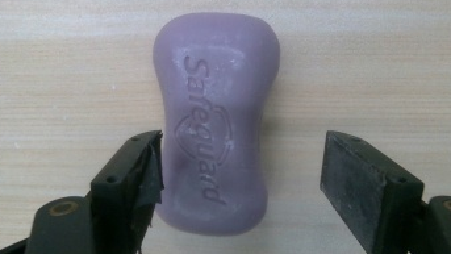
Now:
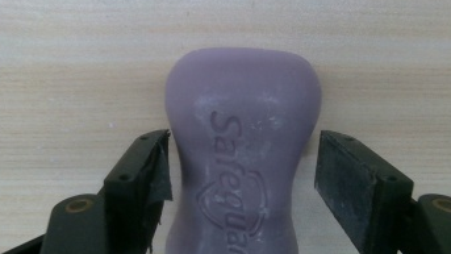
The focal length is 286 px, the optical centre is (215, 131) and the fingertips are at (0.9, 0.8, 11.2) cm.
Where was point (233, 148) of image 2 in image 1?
[202, 86]
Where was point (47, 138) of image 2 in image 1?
[62, 99]
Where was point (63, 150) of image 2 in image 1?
[74, 109]
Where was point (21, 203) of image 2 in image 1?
[38, 156]
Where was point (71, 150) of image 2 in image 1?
[81, 109]
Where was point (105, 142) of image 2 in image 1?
[108, 102]
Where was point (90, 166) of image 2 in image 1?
[95, 123]
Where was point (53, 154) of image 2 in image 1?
[66, 113]
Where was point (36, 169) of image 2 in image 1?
[52, 125]
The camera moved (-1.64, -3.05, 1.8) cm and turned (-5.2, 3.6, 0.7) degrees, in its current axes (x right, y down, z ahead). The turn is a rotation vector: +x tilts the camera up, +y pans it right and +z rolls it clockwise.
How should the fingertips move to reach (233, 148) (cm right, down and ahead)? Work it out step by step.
In image 1: (202, 86)
Lens distortion: small
Without the rotation = (202, 86) rotated by (5.2, -3.6, -0.7) degrees = (183, 59)
Shift in y = 59 − 148 = -89 px
Pixels from centre = 59 − 131 = -72 px
Depth = (focal length × move down − pixels from centre × move ahead) ÷ shift = (286 × (-3.05) − (-72) × 1.8) ÷ (-89) = (-872.3 − (-129.6)) ÷ (-89) = -742.7 ÷ (-89) = 8.3 cm
Right of the camera = (x − centre x) × depth ÷ focal length = (233 − 215) × 8.3 ÷ 286 = 0.5 cm
Down from the camera = (y − centre y) × depth ÷ focal length = (148 − 131) × 8.3 ÷ 286 = 0.5 cm
From the fingertips = (right, down, depth) − fingertips = (0.5, 0.5, 8.3) − (0.9, 0.8, 11.2) = (-0.4, -0.3, -2.9) cm
Between the fingers? maybe
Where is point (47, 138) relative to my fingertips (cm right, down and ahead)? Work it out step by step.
In image 1: (62, 99)
Lens distortion: small
Without the rotation = (62, 99) rotated by (5.2, -3.6, -0.7) degrees = (35, 73)
Shift in y = 73 − 138 = -65 px
Pixels from centre = 73 − 131 = -58 px
Depth = (focal length × move down − pixels from centre × move ahead) ÷ shift = (286 × (-3.05) − (-58) × 1.8) ÷ (-65) = (-872.3 − (-104.4)) ÷ (-65) = -767.9 ÷ (-65) = 11.8 cm
Right of the camera = (x − centre x) × depth ÷ focal length = (47 − 215) × 11.8 ÷ 286 = -6.9 cm
Down from the camera = (y − centre y) × depth ÷ focal length = (138 − 131) × 11.8 ÷ 286 = 0.3 cm
From the fingertips = (right, down, depth) − fingertips = (-6.9, 0.3, 11.8) − (0.9, 0.8, 11.2) = (-7.8, -0.5, 0.6) cm
Between the fingers? no
